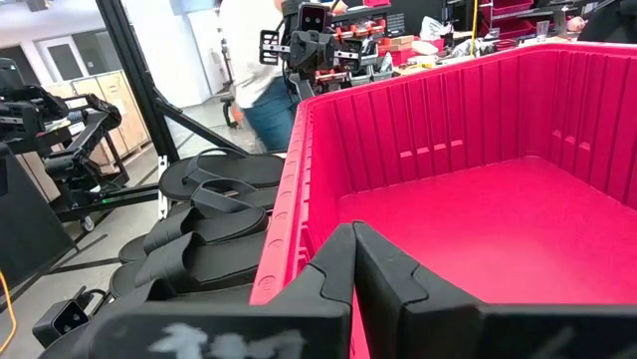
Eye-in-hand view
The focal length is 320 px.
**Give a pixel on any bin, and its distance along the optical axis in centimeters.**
<478, 199>, 42.9 cm

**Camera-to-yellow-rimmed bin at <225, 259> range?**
no yellow-rimmed bin visible

